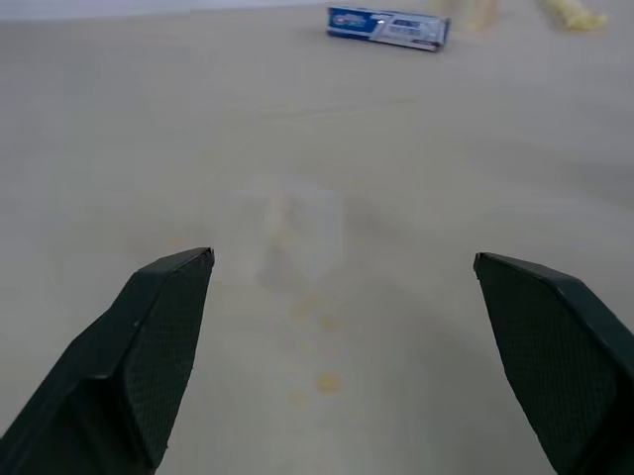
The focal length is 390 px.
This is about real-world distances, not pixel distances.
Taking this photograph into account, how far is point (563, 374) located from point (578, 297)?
1.4 centimetres

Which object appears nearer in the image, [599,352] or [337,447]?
[599,352]

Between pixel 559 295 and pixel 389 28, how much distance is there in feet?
1.396

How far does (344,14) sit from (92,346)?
45.8cm

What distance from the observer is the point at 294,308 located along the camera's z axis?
0.481 ft

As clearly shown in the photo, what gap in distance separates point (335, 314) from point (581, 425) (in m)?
0.089

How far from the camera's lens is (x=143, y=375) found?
0.063 metres

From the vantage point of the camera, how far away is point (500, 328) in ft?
0.292

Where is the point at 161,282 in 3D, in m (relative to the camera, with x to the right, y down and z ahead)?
(-0.027, 0.008, 0.069)

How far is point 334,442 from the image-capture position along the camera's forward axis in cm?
10.9

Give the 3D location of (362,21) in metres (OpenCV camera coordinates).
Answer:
(0.051, -0.240, 0.425)

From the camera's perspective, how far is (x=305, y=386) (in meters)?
0.123

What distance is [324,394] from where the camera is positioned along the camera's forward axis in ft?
0.397

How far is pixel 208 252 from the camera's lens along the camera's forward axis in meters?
0.100

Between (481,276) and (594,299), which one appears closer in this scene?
(594,299)

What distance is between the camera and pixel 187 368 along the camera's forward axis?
0.264 feet

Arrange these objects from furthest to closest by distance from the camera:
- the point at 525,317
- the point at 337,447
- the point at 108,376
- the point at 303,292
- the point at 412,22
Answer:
the point at 412,22 → the point at 303,292 → the point at 337,447 → the point at 525,317 → the point at 108,376
